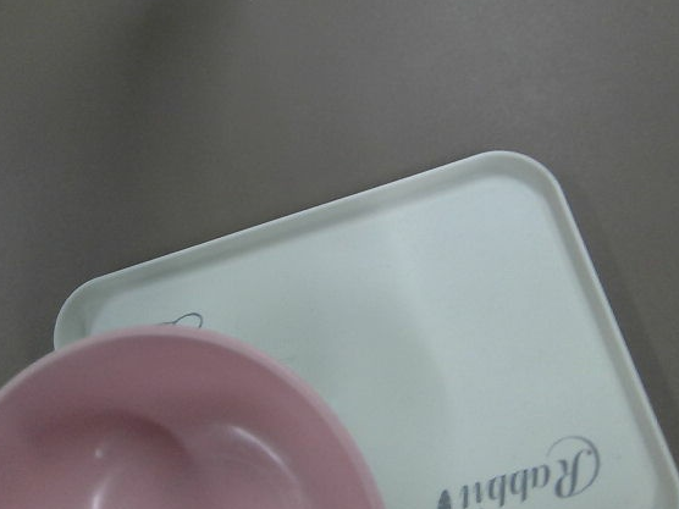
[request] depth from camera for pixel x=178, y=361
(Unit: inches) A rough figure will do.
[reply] Looks like 8 in.
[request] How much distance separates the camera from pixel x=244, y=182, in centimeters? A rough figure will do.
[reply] About 35 cm from the camera.
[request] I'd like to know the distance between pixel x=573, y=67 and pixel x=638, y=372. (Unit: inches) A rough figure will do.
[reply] Best guess: 7 in.
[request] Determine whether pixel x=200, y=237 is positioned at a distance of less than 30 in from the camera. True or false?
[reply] True.
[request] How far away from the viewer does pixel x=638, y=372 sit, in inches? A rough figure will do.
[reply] I'd say 11 in.
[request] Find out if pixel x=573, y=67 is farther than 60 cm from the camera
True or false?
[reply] False.
